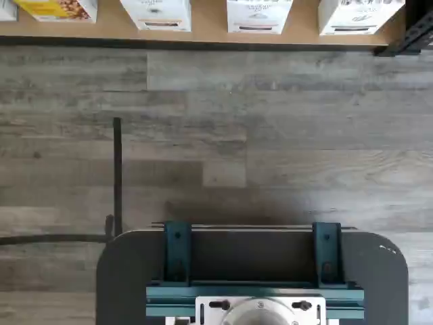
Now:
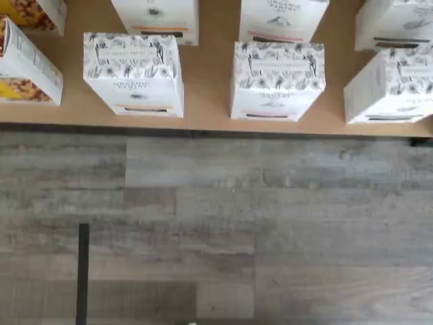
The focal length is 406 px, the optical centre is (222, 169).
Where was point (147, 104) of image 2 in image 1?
[162, 18]
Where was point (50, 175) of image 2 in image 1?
[89, 81]
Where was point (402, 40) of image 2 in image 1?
out of view
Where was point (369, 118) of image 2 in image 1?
[335, 29]
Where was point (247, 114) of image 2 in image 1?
[239, 27]
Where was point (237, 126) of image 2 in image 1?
[233, 39]
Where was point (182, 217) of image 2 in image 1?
[191, 113]
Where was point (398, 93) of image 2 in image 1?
[347, 3]
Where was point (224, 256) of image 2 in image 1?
[224, 143]
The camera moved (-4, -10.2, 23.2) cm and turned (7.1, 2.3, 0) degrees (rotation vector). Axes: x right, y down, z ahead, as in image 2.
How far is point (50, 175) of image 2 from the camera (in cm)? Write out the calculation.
In image 1: (89, 81)
Lens distortion: small
Without the rotation = (89, 81) rotated by (-7.1, -2.3, 0) degrees = (73, 132)
Shift in y = 132 − 175 = -43 px
Pixels from centre = 132 − 169 = -37 px
Depth = (focal length × move down − pixels from centre × move ahead) ÷ shift = (406 × (-10.2) − (-37) × 23.2) ÷ (-43) = (-4141.2 − (-858.4)) ÷ (-43) = -3282.8 ÷ (-43) = 76.3 cm
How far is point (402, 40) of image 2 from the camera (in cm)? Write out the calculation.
In image 1: out of view, so can't triangulate
Depth by eye ≈ 68.6 cm
